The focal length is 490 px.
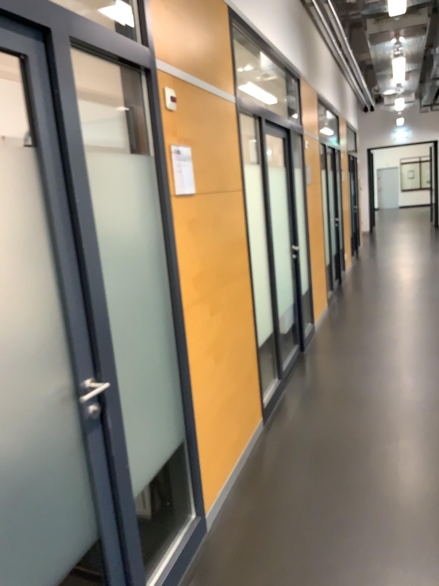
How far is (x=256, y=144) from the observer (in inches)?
137

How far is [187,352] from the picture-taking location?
2.21 m

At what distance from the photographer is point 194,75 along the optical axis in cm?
238

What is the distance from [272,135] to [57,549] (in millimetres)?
3164

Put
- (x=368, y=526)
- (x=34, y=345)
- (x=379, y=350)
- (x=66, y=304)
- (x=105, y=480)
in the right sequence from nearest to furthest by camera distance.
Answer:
(x=34, y=345), (x=66, y=304), (x=105, y=480), (x=368, y=526), (x=379, y=350)

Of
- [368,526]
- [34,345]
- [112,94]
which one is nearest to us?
[34,345]

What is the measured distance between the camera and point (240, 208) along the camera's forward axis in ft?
9.63

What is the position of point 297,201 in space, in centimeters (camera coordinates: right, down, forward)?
(71, -76, 443)

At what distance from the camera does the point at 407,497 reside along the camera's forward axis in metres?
2.47

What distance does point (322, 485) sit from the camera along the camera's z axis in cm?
262

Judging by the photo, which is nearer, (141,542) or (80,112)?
(80,112)

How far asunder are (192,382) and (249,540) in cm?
77

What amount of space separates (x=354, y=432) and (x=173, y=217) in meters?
1.91

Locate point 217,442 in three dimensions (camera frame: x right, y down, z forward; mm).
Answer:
(-7, 802, 2555)

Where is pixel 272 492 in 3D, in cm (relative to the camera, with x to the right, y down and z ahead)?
(28, 108, 260)

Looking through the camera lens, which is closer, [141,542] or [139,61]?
[139,61]

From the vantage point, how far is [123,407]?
1731 millimetres

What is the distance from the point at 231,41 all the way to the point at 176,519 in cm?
272

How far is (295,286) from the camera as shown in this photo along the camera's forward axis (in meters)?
4.53

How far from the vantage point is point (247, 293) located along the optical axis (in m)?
3.02

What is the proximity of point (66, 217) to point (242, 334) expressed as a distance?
5.49 ft

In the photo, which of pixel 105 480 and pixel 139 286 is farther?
pixel 139 286

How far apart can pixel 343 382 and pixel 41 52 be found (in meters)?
3.27
